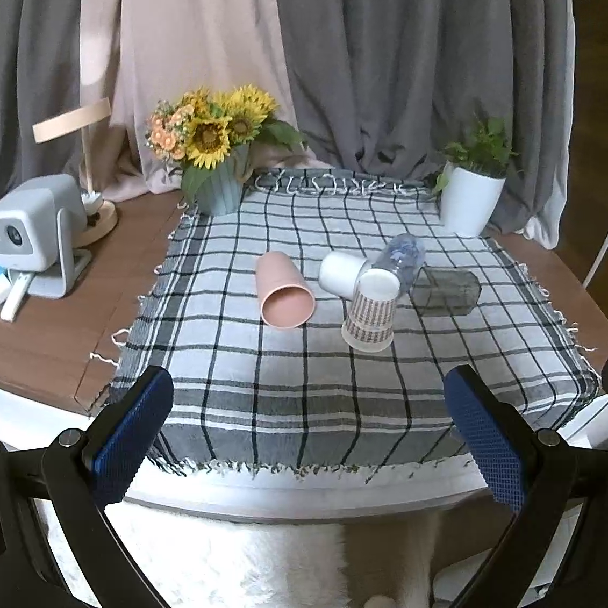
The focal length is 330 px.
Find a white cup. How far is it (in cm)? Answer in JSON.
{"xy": [340, 272], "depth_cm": 47.0}
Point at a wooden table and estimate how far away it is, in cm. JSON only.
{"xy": [44, 350], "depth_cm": 37.3}
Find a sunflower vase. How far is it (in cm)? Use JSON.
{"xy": [219, 189], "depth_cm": 64.5}
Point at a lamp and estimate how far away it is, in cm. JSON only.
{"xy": [90, 167], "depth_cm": 65.2}
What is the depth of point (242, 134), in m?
0.534
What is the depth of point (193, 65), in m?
0.586
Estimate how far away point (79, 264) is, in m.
0.521
